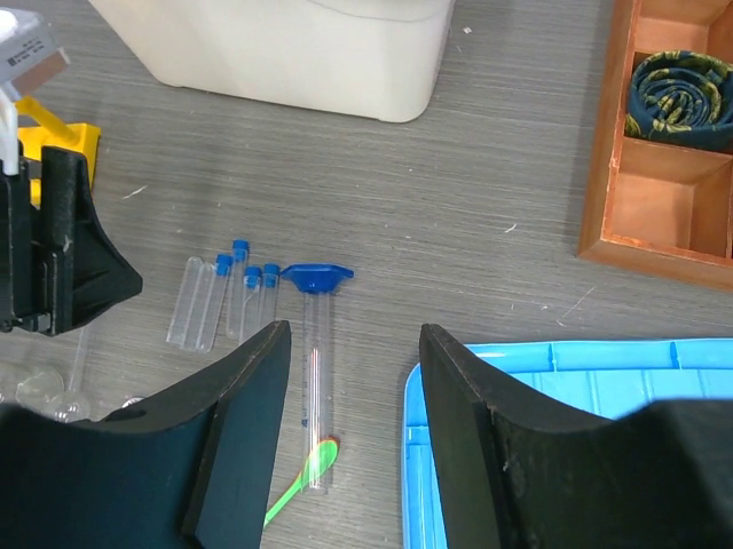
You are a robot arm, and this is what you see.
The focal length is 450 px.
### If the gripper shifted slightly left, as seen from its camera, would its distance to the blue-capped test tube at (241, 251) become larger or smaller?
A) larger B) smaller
B

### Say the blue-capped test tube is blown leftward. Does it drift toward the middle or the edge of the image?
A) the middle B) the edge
B

